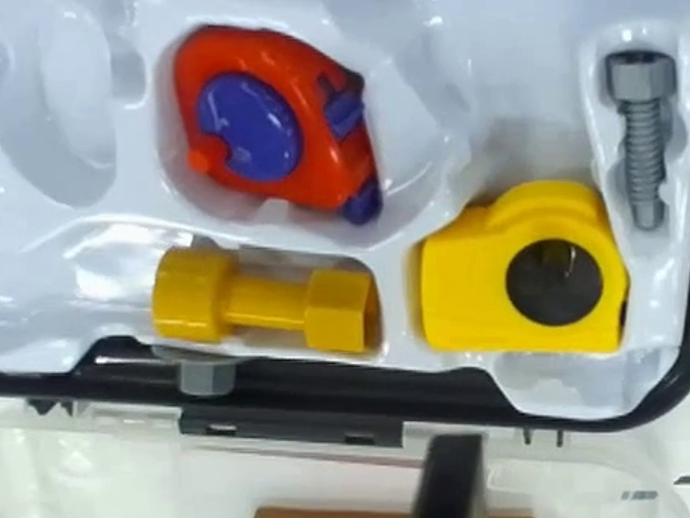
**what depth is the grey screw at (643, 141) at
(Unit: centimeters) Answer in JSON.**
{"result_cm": 30.8}

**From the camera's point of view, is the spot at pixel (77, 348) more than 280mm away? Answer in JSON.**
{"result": true}

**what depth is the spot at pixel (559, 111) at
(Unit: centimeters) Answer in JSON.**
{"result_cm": 34.1}

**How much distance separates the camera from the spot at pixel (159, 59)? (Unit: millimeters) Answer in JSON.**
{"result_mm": 342}

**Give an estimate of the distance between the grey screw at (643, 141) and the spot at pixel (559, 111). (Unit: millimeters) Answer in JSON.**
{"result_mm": 40}

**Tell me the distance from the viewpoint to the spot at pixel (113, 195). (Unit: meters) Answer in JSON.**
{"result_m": 0.362}

